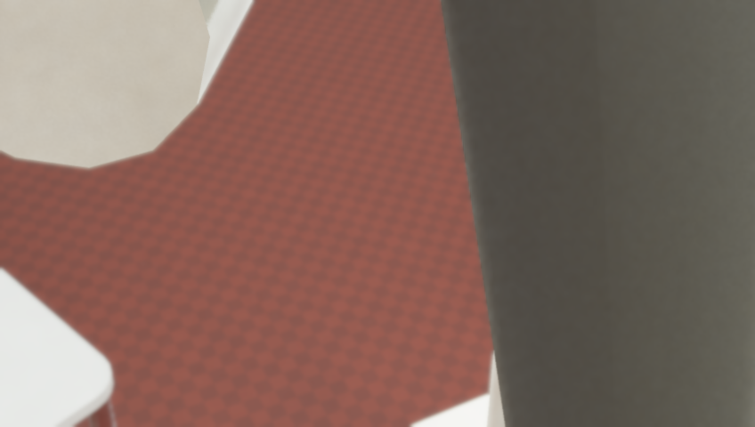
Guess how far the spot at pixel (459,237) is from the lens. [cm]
203.1
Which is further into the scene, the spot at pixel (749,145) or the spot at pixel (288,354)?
spot at pixel (288,354)
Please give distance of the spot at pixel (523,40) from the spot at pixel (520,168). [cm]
2.8
